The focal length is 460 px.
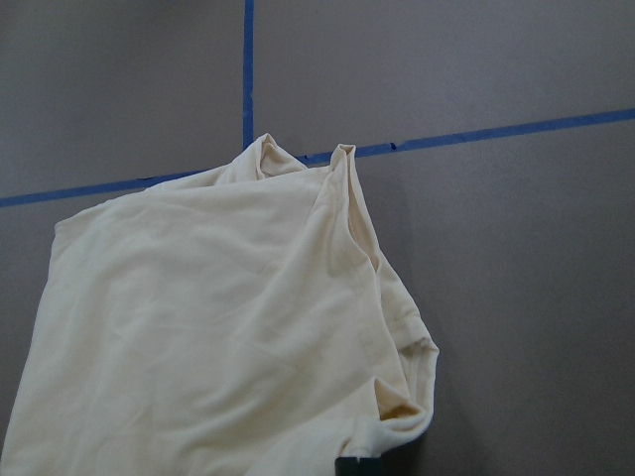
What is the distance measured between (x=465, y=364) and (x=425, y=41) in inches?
11.88

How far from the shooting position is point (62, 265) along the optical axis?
0.38 meters

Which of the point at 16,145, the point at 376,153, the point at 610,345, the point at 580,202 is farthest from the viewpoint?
the point at 16,145

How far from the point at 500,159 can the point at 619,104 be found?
109 mm

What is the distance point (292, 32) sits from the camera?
0.47m

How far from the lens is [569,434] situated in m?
0.27

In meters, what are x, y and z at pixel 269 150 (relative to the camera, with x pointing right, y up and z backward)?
(-0.042, 0.074, -0.393)

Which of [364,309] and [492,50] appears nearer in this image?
[364,309]

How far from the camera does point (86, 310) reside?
35.1 cm

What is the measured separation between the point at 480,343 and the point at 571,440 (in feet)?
0.24

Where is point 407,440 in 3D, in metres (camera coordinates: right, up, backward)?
(0.052, -0.121, -0.270)

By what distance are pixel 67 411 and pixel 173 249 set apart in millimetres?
133

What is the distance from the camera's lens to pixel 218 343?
321 millimetres

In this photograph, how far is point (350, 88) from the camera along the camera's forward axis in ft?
1.39

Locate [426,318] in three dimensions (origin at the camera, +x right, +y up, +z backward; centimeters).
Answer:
(7.5, -5.7, -31.9)

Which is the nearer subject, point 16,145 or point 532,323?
point 532,323

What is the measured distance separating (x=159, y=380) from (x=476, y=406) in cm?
21.1

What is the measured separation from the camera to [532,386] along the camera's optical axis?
0.29 m

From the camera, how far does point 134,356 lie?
0.33m

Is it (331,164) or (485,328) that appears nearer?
(485,328)

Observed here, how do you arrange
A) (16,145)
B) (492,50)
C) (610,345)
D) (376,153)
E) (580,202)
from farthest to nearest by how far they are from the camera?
1. (16,145)
2. (492,50)
3. (376,153)
4. (580,202)
5. (610,345)

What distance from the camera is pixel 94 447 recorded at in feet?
0.98

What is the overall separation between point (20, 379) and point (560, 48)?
1.719ft
